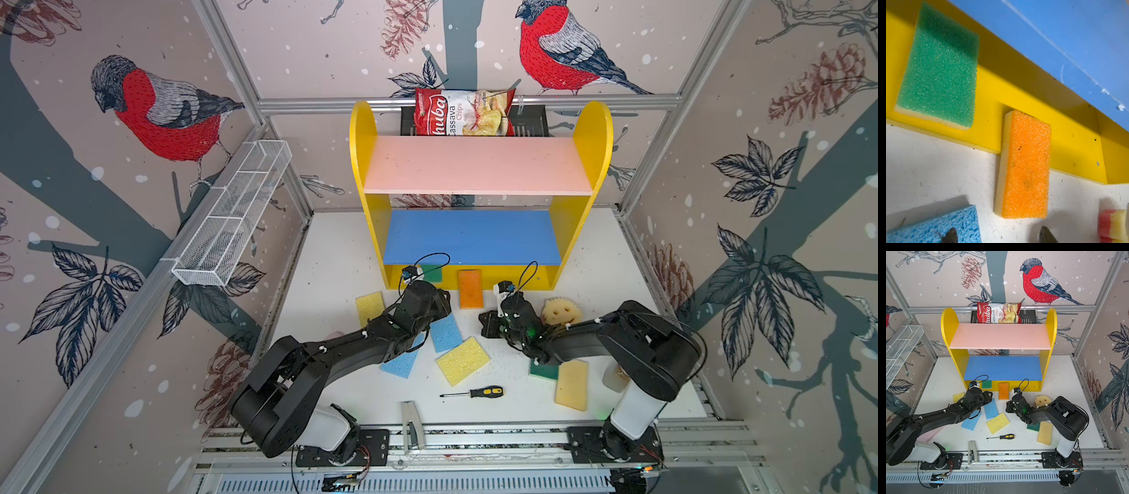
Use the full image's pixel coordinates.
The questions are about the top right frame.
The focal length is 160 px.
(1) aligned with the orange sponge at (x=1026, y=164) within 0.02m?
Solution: No
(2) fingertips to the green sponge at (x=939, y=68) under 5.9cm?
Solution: No
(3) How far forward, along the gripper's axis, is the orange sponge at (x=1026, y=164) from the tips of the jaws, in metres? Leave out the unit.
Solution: 0.104
